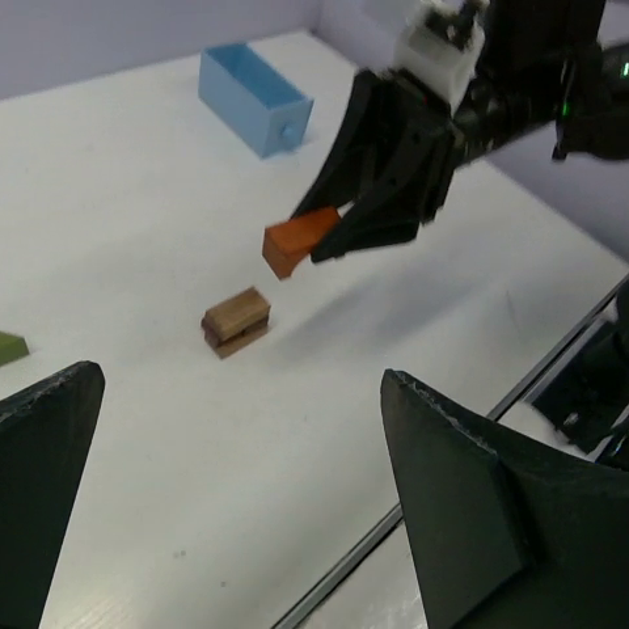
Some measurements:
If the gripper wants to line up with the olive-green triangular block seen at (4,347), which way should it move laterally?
left
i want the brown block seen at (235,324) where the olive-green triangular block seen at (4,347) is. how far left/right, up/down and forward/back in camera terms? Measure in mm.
left: 201, down: 20, back: 31
